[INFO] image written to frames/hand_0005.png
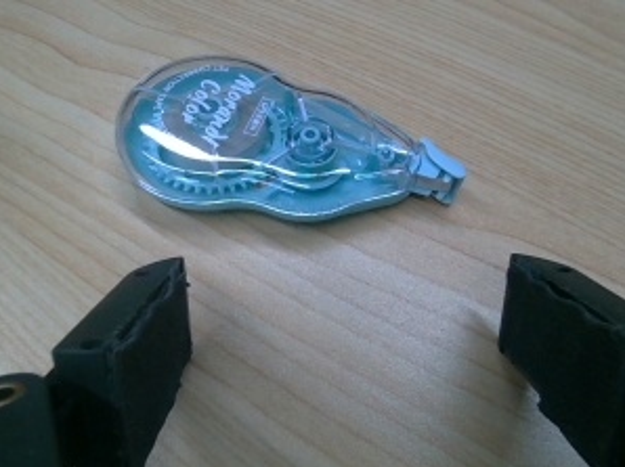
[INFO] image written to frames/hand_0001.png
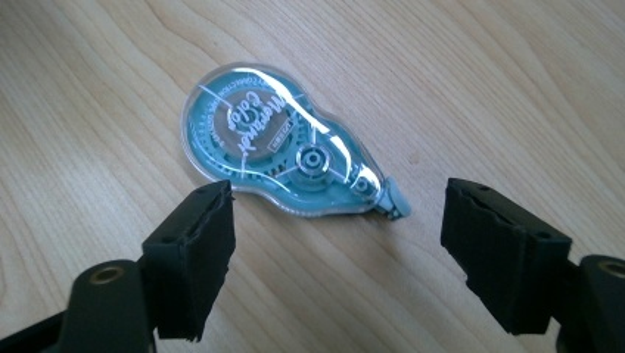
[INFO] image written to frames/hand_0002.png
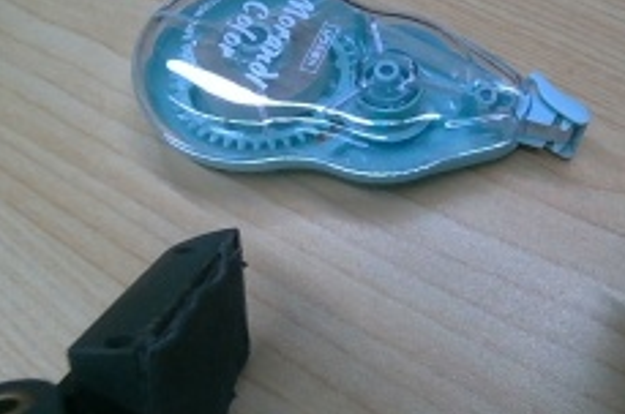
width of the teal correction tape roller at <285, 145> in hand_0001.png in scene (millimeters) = 41
